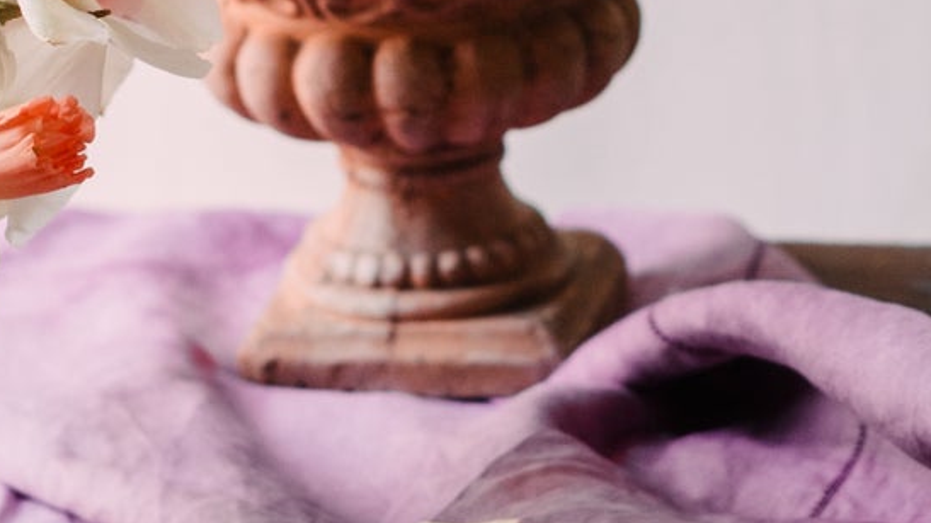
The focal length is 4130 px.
[request] Figure out the length of the urn pedestal base.
[reply] roughly 10.9 centimeters
[request] Please tell me the depth of the terracotta urn as seen from the camera.
[reply] roughly 115.4 centimeters
